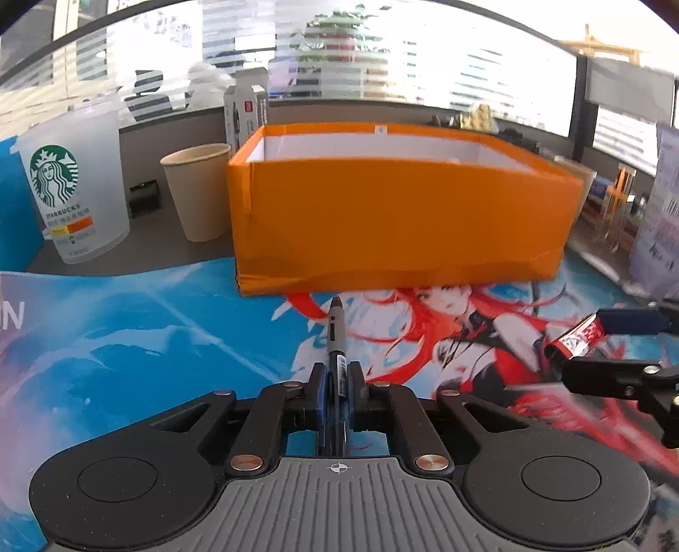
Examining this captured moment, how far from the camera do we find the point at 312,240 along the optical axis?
20.9 centimetres

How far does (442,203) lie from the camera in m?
0.199

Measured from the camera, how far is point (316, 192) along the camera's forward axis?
0.189 metres

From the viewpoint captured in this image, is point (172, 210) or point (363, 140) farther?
point (172, 210)

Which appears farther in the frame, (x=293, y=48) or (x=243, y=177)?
(x=293, y=48)

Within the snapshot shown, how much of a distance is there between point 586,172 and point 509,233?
29.4 cm

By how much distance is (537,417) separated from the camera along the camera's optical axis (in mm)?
149

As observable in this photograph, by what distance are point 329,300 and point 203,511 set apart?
0.633ft

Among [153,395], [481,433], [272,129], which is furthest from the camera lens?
[272,129]

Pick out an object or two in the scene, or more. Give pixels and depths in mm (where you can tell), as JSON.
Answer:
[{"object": "grey marker pen", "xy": [335, 335]}, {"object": "pen carton", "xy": [246, 114], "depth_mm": 366}, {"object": "paper cup", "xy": [199, 191], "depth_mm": 277}, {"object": "open orange box", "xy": [403, 221], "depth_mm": 205}, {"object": "lighter", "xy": [574, 337], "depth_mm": 139}, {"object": "printed anime desk mat", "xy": [148, 339], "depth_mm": 194}]

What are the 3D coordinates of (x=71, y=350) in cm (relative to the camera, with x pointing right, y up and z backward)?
(-20.9, -4.4, -17.7)

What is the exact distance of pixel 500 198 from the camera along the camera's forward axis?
199 millimetres

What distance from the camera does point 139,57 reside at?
31.4 cm

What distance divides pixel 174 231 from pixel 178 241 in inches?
1.30

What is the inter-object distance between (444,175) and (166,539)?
21.4cm

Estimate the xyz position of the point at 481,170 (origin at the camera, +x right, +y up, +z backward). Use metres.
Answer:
(0.094, 0.082, -0.186)

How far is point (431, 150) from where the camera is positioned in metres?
0.360

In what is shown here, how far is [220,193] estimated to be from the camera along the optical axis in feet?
0.965
